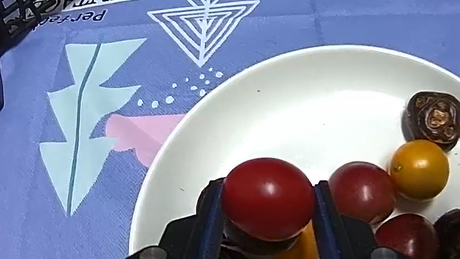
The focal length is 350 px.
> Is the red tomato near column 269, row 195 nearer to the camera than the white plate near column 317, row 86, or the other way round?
The red tomato.
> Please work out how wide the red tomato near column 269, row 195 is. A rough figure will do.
3 cm.
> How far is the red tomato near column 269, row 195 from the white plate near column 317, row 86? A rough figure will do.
14 cm.
